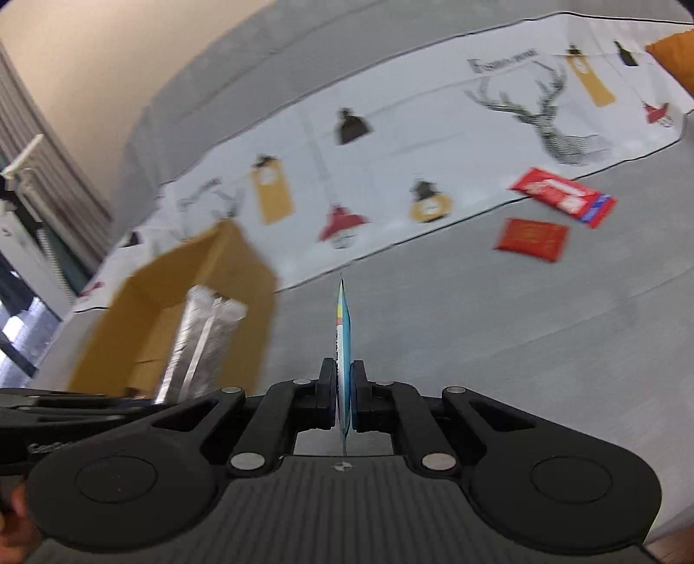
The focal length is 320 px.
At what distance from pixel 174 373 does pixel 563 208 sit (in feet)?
1.366

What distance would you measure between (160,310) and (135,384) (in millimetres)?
170

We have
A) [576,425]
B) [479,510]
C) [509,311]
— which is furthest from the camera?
[509,311]

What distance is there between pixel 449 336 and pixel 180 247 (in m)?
0.413

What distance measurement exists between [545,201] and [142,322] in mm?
677

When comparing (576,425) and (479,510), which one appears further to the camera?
(576,425)

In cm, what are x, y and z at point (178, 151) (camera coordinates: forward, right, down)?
(58.5, -35.7, -30.3)

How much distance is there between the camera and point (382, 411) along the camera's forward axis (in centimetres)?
9.0

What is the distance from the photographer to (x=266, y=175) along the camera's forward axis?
53.3cm

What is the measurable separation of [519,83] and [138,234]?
81.9cm

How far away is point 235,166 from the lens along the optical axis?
548mm

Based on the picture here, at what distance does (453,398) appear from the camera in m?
0.085

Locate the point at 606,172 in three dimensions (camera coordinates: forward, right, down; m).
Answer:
(0.314, 0.359, -0.165)

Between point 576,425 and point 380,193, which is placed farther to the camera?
point 380,193

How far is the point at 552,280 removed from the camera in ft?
0.899

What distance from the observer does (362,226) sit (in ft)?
1.548

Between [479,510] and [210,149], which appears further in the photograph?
[210,149]

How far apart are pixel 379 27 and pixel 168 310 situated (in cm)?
65.2

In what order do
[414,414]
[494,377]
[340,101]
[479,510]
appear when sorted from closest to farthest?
[479,510], [414,414], [494,377], [340,101]

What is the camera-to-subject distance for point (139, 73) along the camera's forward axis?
0.629 metres

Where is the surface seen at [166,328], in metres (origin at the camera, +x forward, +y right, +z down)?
(0.512, -0.316, 0.064)

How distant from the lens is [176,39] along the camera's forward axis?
569 millimetres

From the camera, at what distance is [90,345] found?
40.8 cm
